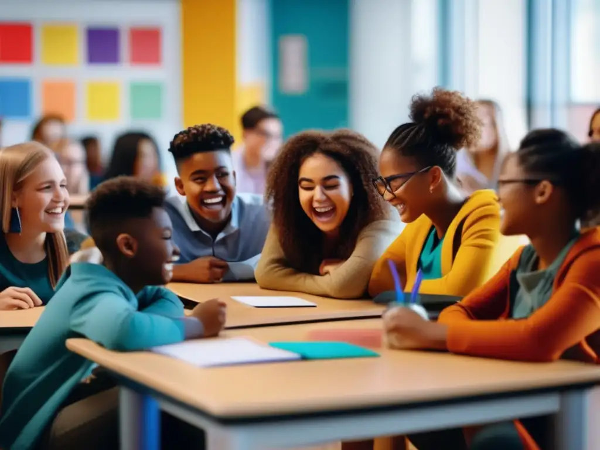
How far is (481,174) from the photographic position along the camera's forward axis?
235 inches

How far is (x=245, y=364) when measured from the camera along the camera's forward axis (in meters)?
1.95

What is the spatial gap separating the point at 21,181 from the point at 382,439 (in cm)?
136

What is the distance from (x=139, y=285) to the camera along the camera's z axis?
2.31 meters

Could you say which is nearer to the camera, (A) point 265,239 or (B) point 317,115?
(A) point 265,239

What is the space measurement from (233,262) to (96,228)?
4.55ft

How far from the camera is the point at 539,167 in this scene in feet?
6.61

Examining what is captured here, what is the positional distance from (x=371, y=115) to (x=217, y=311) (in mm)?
7854

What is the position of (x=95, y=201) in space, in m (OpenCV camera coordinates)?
(-0.49, -0.06, 2.31)

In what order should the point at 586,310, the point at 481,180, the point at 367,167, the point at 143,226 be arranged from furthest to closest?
the point at 481,180 → the point at 367,167 → the point at 143,226 → the point at 586,310

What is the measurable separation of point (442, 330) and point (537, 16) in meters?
5.60

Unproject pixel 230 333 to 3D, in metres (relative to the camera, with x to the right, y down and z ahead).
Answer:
(-0.17, 0.26, 2.34)

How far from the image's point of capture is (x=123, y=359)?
1975mm

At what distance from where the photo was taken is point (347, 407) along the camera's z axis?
164cm

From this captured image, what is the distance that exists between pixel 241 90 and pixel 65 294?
7382mm

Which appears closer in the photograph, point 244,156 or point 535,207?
point 535,207

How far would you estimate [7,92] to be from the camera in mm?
9117

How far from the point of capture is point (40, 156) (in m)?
3.03

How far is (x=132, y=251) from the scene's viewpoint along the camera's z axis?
2271 millimetres

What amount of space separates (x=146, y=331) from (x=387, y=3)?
27.0 ft

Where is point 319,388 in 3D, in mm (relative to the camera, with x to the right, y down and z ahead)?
(35, 293, 1729)

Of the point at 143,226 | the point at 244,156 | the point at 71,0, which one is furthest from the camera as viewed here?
the point at 71,0
